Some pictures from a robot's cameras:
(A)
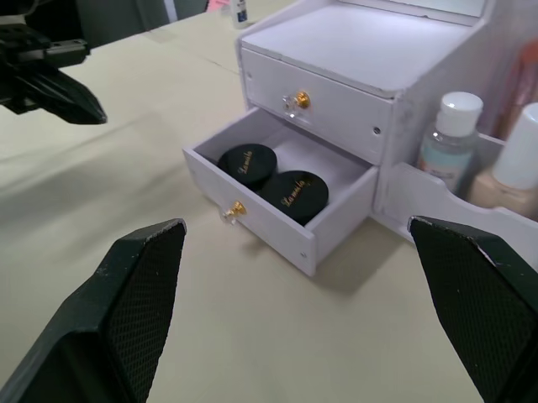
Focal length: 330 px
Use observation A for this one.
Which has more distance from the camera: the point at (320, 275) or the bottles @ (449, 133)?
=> The point at (320, 275)
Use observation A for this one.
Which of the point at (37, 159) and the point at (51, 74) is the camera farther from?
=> The point at (37, 159)
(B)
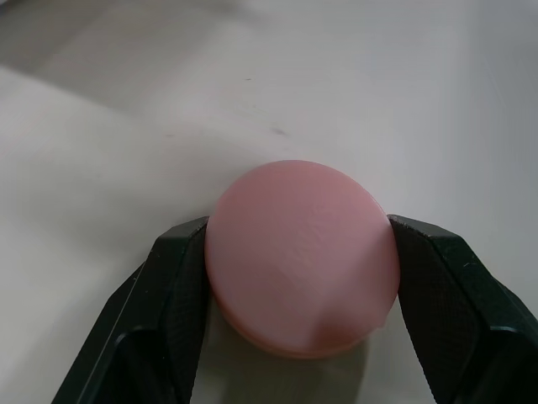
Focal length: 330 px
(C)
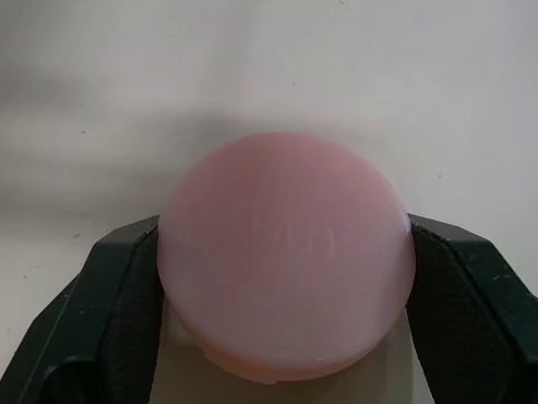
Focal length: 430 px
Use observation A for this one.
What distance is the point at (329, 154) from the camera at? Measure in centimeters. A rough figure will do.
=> Around 33 cm
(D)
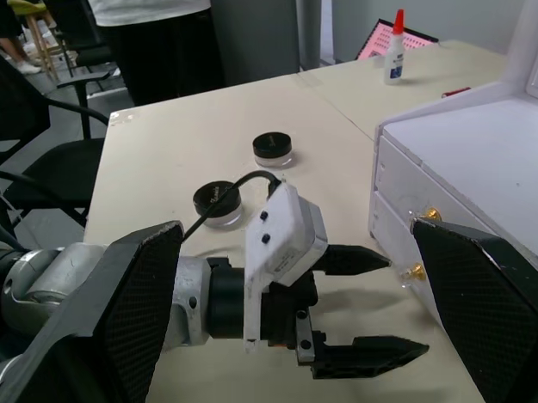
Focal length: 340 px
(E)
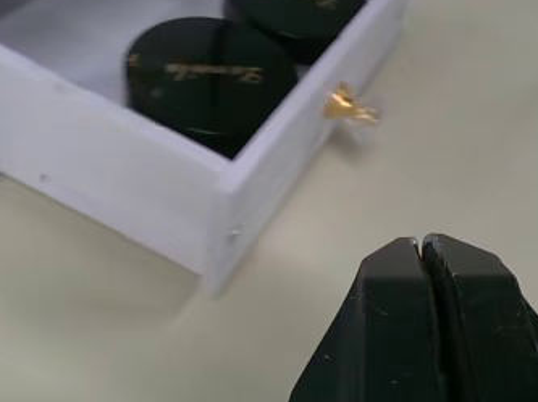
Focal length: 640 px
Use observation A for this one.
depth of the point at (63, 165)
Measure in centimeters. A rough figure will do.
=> Around 39 cm
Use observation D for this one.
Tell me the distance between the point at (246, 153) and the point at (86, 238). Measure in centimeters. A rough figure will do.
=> Around 24 cm
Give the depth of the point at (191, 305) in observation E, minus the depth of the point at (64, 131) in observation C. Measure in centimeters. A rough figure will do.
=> 10 cm
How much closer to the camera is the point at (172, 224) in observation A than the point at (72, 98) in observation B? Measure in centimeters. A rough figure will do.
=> 3 cm
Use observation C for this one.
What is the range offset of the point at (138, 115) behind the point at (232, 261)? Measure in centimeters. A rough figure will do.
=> Around 4 cm
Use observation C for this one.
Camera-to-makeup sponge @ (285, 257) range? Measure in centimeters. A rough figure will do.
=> Around 8 cm
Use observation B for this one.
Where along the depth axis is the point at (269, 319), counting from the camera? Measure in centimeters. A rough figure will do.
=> Around 8 cm
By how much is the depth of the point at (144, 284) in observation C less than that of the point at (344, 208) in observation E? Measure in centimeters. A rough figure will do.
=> 17 cm
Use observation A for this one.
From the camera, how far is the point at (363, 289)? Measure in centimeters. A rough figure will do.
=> Around 25 cm
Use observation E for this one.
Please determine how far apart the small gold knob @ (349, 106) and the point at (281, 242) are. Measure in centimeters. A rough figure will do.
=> Around 5 cm
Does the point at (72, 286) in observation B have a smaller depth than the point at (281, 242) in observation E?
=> Yes
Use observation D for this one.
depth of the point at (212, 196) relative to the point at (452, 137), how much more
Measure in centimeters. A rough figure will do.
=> Around 13 cm
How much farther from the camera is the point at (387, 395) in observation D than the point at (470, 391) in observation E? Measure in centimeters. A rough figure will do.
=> 17 cm
